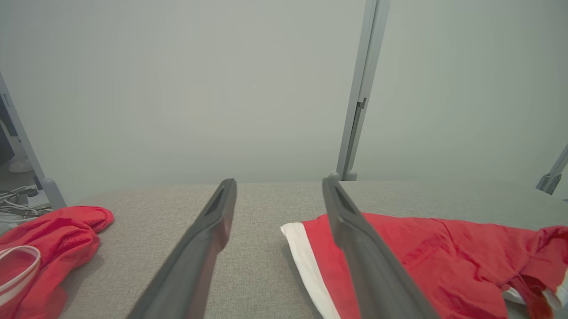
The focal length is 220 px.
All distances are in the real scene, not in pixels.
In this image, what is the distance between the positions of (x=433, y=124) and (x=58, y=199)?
1313mm

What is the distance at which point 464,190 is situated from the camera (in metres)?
0.479

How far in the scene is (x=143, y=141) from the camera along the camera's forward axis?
653 mm

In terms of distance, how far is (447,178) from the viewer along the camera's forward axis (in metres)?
0.883

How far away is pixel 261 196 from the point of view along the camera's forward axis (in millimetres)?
411

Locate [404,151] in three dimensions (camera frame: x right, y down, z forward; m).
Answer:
(0.439, -0.065, 0.805)

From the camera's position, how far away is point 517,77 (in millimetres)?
715

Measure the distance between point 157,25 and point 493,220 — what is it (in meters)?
0.831

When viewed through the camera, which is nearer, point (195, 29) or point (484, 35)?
point (195, 29)

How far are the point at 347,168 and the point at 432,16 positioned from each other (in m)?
0.522

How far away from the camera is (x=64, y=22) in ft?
1.611

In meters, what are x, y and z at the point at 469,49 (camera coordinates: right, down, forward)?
(0.576, -0.373, 0.658)

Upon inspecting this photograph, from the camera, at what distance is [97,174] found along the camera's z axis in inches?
26.70

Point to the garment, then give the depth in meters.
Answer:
(443, 261), 0.217 meters

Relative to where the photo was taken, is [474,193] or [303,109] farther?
[303,109]

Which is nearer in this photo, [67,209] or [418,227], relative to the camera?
[418,227]

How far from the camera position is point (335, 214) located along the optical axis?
8.6 cm

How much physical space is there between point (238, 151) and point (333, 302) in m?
0.572
